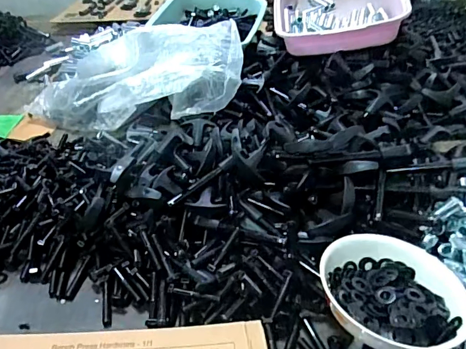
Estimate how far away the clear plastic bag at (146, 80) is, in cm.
83.2
